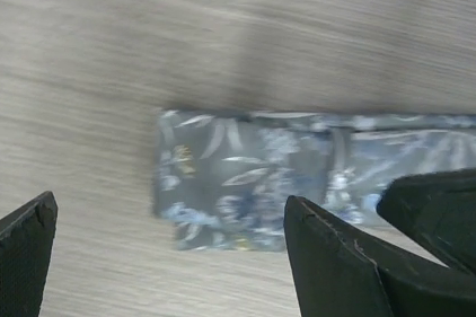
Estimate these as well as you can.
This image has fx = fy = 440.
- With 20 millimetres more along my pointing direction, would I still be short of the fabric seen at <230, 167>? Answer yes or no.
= Yes
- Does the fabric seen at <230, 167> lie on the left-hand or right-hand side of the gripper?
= right
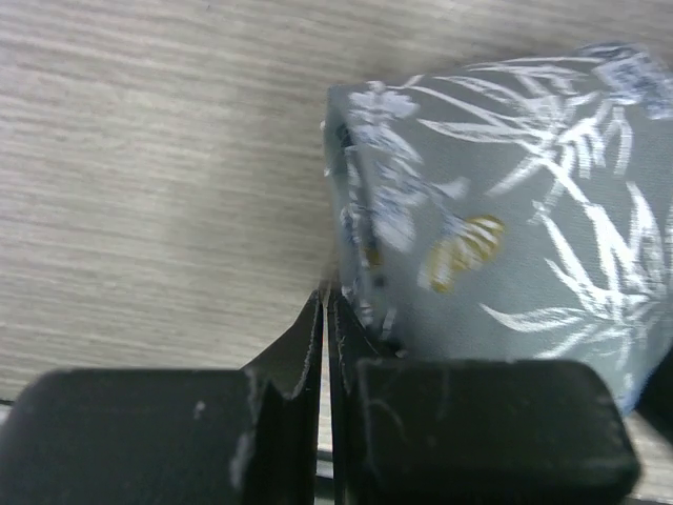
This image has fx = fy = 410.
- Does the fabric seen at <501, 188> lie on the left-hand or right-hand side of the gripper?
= right
